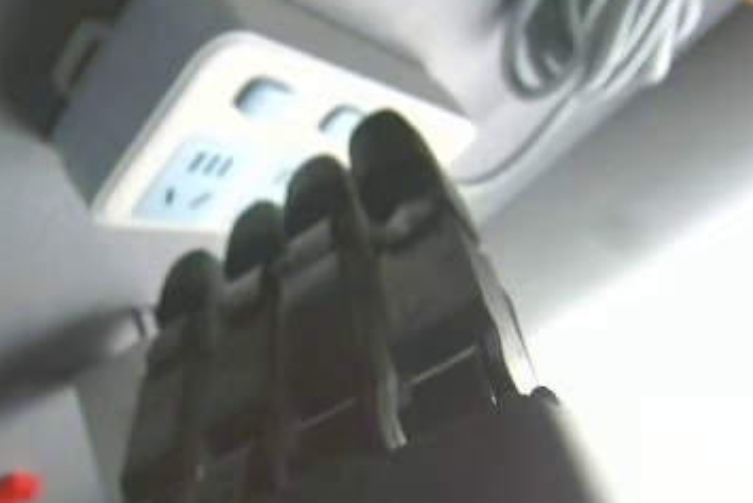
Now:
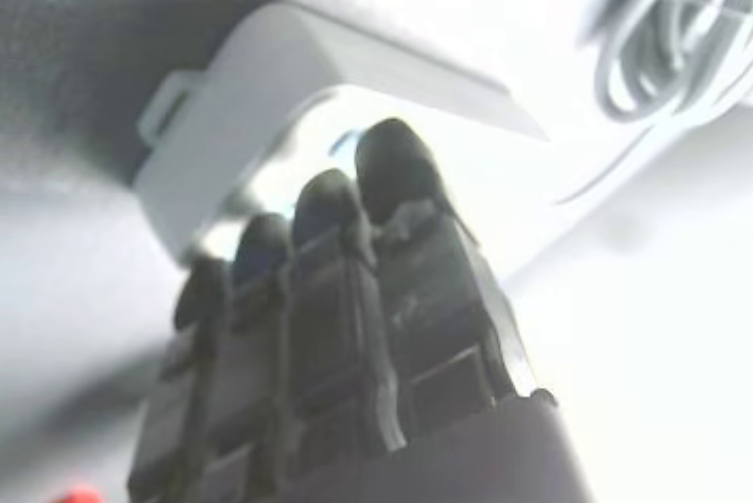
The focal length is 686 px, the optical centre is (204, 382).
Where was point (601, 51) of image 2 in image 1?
[506, 30]
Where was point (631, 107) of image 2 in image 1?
[537, 84]
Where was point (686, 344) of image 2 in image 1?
[602, 326]
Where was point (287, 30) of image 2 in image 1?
out of view
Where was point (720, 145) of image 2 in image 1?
[630, 135]
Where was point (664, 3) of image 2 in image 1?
out of view
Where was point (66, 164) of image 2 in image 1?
out of view
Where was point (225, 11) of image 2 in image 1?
out of view
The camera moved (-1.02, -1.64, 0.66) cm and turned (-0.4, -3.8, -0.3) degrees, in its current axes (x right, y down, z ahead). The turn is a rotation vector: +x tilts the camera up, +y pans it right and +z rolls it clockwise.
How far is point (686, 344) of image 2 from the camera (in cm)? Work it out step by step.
Match in image 1: (602, 326)
Lens distortion: small
With the camera's turn undone = (602, 326) rotated by (0.4, 3.8, 0.3) degrees = (666, 321)
Disparity in y = 321 - 344 = -23 px
Pixels from centre = 321 - 382 = -61 px
Depth = (focal length × move down - pixels from centre × move ahead) / disparity = (686 × (-1.64) - (-61) × 0.66) / (-23) = (-1125.04 - (-40.26)) / (-23) = -1084.78 / (-23) = 47.2 cm
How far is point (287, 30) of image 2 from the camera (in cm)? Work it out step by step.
Match in image 1: out of view, so can't triangulate
Depth ≈ 15.7 cm
